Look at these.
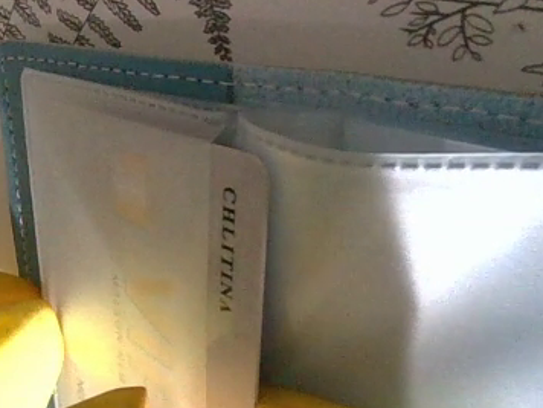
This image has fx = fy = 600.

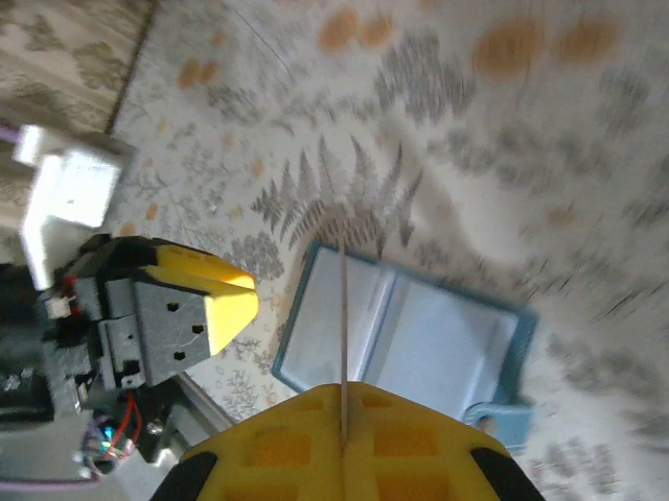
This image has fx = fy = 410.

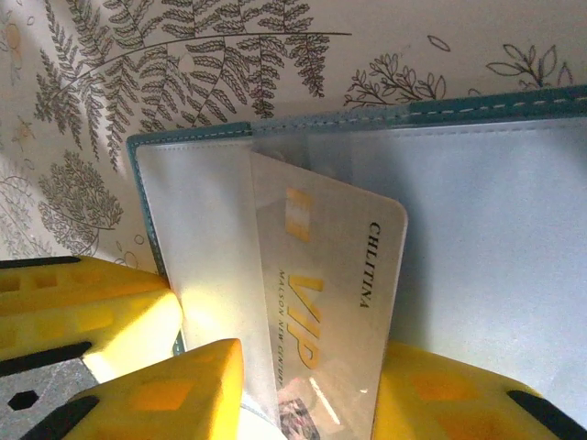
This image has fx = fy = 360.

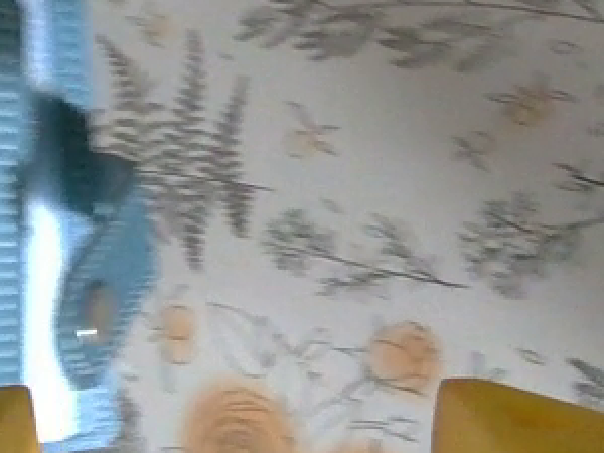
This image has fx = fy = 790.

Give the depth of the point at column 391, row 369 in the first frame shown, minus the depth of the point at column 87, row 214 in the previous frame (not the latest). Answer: -87 millimetres
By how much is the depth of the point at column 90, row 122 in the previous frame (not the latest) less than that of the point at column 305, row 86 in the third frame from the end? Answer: 190 millimetres
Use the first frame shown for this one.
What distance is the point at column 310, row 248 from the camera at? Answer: 79 millimetres
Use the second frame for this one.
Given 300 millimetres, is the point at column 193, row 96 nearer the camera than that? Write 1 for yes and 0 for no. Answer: 0
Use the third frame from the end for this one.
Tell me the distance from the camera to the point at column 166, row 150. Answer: 457 millimetres
